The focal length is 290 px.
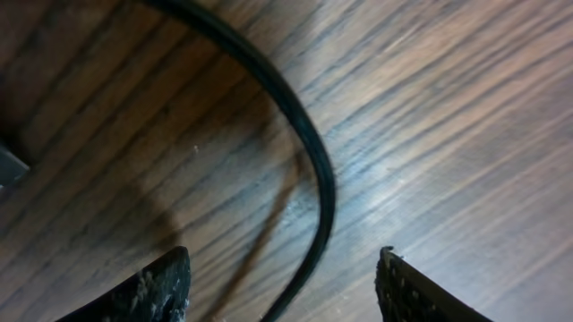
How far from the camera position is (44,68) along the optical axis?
2.63 inches

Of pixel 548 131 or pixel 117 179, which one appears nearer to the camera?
pixel 117 179

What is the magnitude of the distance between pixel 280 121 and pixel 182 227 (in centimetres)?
4.9

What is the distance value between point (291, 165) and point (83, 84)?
0.199ft

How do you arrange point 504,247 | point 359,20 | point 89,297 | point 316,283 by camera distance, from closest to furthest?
point 359,20
point 89,297
point 316,283
point 504,247

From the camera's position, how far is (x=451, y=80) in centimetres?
9.5

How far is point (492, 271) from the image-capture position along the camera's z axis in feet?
0.532

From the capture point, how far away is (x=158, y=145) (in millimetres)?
82

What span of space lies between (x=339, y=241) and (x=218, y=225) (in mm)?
51

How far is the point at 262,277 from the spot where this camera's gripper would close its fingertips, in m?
0.029

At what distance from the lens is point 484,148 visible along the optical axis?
0.374ft

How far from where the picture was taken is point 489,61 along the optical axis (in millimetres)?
95

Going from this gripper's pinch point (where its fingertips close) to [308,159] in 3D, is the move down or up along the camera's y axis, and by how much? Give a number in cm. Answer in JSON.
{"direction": "up", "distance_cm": 3.4}

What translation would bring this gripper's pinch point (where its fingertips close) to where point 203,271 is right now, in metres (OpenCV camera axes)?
(-0.031, 0.008, 0.014)

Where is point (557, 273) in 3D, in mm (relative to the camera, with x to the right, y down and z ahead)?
(170, 71, 182)

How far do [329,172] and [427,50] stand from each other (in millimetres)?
49

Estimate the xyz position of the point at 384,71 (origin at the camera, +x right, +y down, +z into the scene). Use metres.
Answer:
(0.029, -0.027, 0.088)

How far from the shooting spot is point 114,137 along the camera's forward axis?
78mm

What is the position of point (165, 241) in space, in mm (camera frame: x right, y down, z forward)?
(-41, 27, 98)

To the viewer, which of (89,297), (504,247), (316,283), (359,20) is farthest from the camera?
(504,247)

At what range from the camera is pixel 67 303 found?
0.331 ft

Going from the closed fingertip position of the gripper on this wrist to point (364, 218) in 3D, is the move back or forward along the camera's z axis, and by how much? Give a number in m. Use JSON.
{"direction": "forward", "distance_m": 0.022}

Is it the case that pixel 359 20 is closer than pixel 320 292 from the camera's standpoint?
Yes

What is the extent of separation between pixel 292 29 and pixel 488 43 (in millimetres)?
65

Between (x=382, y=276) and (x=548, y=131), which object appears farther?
(x=548, y=131)

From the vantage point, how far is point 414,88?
93 millimetres
